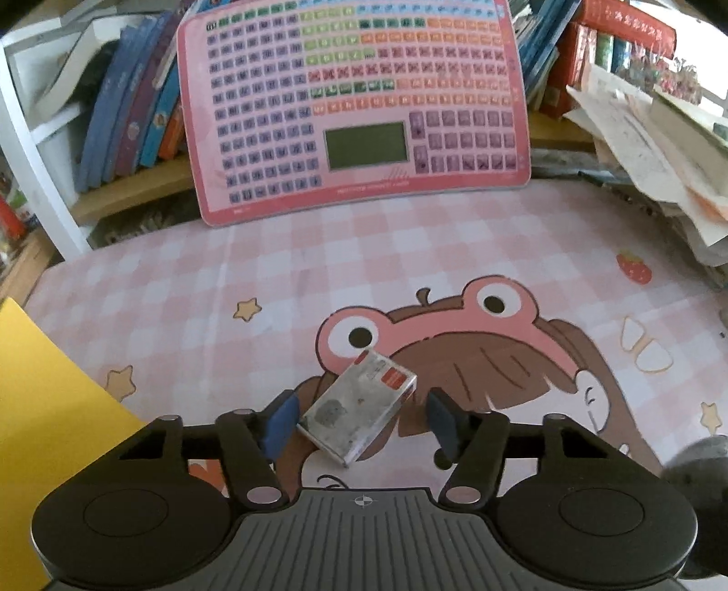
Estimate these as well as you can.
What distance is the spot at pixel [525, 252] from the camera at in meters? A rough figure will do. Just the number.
0.23
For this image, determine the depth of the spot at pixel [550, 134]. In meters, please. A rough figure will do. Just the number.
0.30
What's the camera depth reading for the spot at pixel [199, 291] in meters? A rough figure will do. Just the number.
0.23
